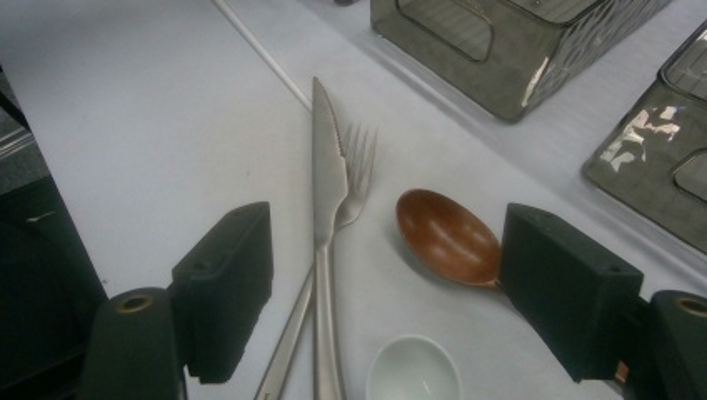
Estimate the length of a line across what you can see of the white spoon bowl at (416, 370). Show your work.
Actual span ≈ 3.7 cm
Opposite edges: (371, 367), (454, 367)
Apparent span = 454 − 371 = 83 px
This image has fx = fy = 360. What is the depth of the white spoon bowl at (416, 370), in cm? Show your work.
Distance from the camera = focal length × actual span ÷ apparent span = 360 × 3.7 ÷ 83 = 16.0 cm
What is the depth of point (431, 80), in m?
0.273
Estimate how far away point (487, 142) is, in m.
0.244
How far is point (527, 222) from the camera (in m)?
0.086
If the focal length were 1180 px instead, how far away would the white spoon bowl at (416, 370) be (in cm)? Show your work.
Distance from the camera = focal length × actual span ÷ apparent span = 1180 × 3.7 ÷ 83 = 52.6 cm
